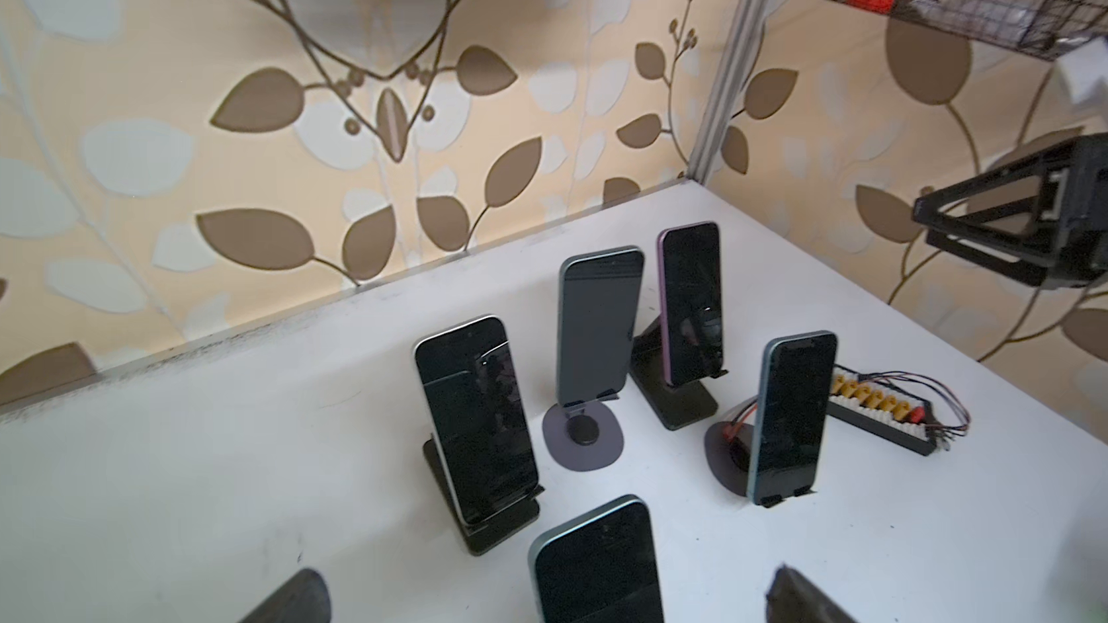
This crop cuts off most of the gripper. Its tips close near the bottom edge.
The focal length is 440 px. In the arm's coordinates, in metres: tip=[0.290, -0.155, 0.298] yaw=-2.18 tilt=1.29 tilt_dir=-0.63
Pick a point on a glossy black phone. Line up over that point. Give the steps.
Glossy black phone: at (461, 357)
Going straight down, the gripper lands: below the image
Error right in the image ≈ -0.050 m
Error up in the image ≈ 0.188 m
Image right, in the arm's axes = (cos(yaw), sin(yaw)) = (cos(-2.18), sin(-2.18)) = (-0.572, -0.820)
Image up, in the arm's axes = (-sin(yaw), cos(yaw)) = (0.820, -0.572)
Move = error right × image right + error up × image up = -0.050 × (-0.572, -0.820) + 0.188 × (0.820, -0.572) = (0.183, -0.067) m
Goal = tip + move = (0.290, -0.155) + (0.183, -0.067) = (0.473, -0.222) m
Distance to move = √(0.183² + (-0.067)²) = 0.195 m
Lined up before moving (within 0.02 m)? 0.195 ≥ 0.02, so no
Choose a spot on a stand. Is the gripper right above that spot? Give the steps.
Stand: at (483, 536)
Going straight down, the gripper lands: below the image
Error right in the image ≈ -0.031 m
Error up in the image ≈ 0.136 m
Image right, in the arm's axes = (cos(yaw), sin(yaw)) = (cos(-2.18), sin(-2.18)) = (-0.572, -0.820)
Image up, in the arm's axes = (-sin(yaw), cos(yaw)) = (0.820, -0.572)
Move = error right × image right + error up × image up = -0.031 × (-0.572, -0.820) + 0.136 × (0.820, -0.572) = (0.129, -0.052) m
Goal = tip + move = (0.290, -0.155) + (0.129, -0.052) = (0.419, -0.207) m
Distance to move = √(0.129² + (-0.052)²) = 0.139 m
Lined up (within 0.02 m)? 0.139 ≥ 0.02, so no
